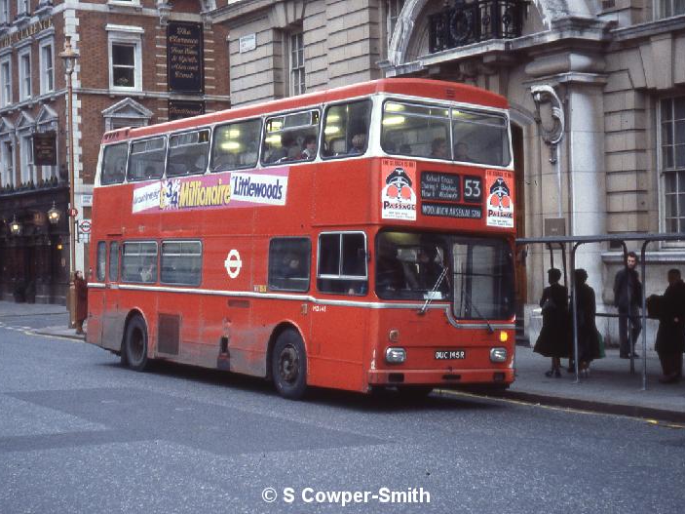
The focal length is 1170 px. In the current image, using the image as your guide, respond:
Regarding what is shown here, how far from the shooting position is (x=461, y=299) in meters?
15.3

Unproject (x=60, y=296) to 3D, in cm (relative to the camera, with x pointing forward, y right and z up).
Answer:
(4989, -1200, -166)

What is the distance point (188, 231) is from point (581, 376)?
6.71 meters

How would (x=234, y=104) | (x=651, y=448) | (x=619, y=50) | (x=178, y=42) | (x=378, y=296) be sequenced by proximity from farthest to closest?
(x=178, y=42), (x=234, y=104), (x=619, y=50), (x=378, y=296), (x=651, y=448)

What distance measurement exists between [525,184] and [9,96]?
37.6 m

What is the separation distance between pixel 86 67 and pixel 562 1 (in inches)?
1209

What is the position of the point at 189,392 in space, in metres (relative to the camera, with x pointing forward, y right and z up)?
(17.41, -2.28, -2.02)

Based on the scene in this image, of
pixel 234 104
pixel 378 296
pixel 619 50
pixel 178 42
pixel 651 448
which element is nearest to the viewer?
pixel 651 448

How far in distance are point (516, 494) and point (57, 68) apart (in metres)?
44.2

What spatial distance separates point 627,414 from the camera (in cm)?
1453

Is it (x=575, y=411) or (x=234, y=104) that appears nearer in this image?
(x=575, y=411)

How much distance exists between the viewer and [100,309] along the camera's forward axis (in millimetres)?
22439

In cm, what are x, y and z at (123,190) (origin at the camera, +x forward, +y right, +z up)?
(2141, -401, 121)

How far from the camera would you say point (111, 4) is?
49.7 m

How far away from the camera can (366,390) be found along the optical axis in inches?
579

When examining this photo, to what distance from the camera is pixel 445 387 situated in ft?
55.9

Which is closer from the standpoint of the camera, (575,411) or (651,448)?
(651,448)

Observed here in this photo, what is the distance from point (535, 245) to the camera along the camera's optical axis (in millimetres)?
23860

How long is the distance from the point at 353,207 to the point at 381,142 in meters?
0.91

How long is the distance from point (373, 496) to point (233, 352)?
9.03 meters

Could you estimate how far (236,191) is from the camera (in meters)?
17.8

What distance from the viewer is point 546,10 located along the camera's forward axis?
22470mm

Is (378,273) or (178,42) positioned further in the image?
(178,42)
